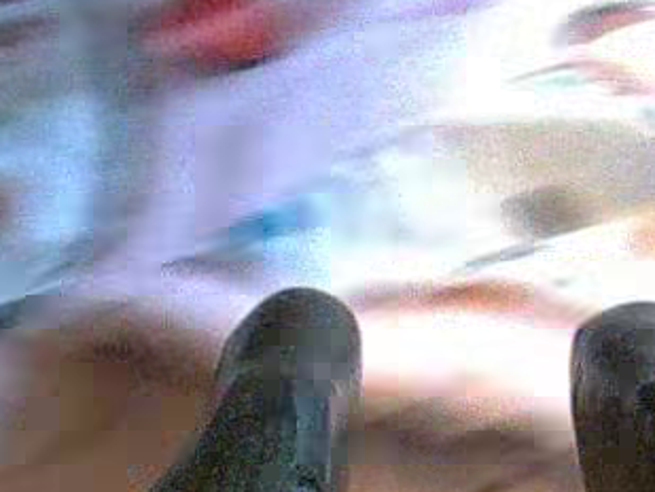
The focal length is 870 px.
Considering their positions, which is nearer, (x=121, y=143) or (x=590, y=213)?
(x=590, y=213)

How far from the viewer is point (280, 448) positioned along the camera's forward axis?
0.07 meters

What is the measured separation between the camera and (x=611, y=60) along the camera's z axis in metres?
0.40

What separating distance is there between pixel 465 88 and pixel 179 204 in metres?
0.14

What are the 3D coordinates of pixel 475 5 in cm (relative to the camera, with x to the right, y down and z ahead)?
(7.4, -12.1, 43.6)

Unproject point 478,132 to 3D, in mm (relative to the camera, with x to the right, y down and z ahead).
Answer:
(59, -45, 339)

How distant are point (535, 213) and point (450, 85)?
10.8cm

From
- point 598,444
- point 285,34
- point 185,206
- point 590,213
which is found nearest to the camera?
point 598,444

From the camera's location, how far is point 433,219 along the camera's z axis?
309 mm

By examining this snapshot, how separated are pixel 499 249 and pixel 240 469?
0.24m

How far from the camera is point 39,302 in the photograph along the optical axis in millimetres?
317

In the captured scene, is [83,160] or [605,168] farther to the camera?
[83,160]

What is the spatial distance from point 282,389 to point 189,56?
0.34 meters

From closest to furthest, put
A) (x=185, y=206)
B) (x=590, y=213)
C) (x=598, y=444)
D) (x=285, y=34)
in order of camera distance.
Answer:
(x=598, y=444) → (x=590, y=213) → (x=185, y=206) → (x=285, y=34)

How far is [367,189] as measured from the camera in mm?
334

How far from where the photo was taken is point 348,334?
0.10 m

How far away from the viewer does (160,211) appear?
0.35 metres

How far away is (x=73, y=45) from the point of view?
395 millimetres

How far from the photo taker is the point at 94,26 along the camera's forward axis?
0.40 m

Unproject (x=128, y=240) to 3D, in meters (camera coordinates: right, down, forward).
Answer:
(-0.078, -0.002, 0.342)

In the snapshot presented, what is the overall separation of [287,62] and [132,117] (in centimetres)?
7.6

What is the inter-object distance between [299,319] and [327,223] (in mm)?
224

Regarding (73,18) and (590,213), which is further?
(73,18)
